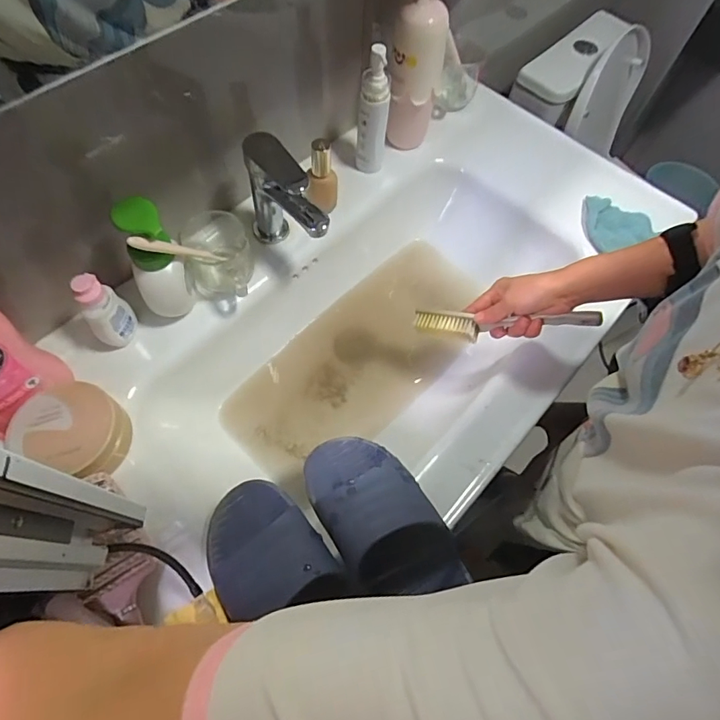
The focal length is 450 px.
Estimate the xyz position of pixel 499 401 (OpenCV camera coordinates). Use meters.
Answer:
(0.172, 0.052, 0.559)

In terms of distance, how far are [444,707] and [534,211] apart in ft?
2.40

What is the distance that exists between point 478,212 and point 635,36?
0.66 meters

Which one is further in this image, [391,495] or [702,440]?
[391,495]

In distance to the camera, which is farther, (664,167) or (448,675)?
(664,167)

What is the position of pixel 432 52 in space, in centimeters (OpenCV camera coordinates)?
(9.8, -41.3, 61.0)

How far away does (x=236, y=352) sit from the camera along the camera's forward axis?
0.66 m

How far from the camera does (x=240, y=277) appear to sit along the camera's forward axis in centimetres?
54.4

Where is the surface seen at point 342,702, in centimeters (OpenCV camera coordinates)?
(-0.5, 9.8, 13.0)

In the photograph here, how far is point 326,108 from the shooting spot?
0.68 meters

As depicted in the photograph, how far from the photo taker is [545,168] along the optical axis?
2.473 feet

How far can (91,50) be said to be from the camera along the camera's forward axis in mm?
612

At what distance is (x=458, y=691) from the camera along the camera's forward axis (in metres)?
0.12

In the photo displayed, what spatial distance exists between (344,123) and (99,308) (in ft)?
1.55

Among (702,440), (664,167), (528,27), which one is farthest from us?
(664,167)

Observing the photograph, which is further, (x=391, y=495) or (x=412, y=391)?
(x=412, y=391)

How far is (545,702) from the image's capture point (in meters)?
0.10

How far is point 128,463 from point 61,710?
348 millimetres

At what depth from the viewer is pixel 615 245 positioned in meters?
0.67

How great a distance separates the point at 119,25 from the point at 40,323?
0.41m

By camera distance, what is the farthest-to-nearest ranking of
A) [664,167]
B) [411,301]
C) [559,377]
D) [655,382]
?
1. [664,167]
2. [411,301]
3. [559,377]
4. [655,382]

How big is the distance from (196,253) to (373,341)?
307 mm

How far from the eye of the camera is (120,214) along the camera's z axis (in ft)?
1.48
